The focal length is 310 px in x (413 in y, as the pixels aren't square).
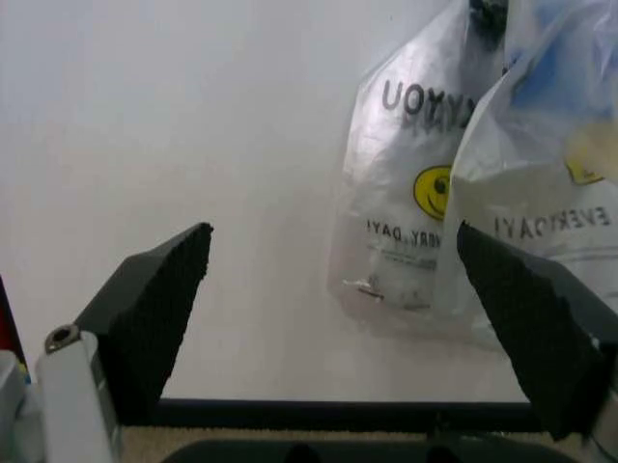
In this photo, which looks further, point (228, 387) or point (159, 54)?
point (228, 387)

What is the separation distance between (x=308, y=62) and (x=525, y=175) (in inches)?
11.58

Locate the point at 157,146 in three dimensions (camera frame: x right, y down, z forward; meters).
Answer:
(-0.233, -0.100, 0.481)

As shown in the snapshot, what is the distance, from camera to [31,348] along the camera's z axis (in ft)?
1.901

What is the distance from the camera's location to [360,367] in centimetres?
57.6

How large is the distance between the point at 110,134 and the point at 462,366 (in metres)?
0.660

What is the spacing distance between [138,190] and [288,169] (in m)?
0.241

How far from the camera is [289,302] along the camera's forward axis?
544mm

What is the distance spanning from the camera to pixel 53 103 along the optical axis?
467 mm

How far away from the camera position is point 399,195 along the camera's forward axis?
443 mm

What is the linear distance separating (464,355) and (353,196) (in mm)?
320

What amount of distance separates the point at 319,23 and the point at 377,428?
21.26 inches

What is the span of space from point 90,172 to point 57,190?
6.3 centimetres

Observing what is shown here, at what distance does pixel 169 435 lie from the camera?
0.596 meters

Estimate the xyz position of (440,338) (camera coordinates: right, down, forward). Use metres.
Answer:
(0.202, 0.122, 0.485)

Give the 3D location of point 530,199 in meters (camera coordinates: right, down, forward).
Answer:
(0.202, -0.023, 0.288)

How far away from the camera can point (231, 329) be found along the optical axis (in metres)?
0.559

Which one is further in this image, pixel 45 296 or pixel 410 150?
pixel 45 296

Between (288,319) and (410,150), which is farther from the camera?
(288,319)

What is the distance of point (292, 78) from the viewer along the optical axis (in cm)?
45.5

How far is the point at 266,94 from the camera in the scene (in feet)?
1.510
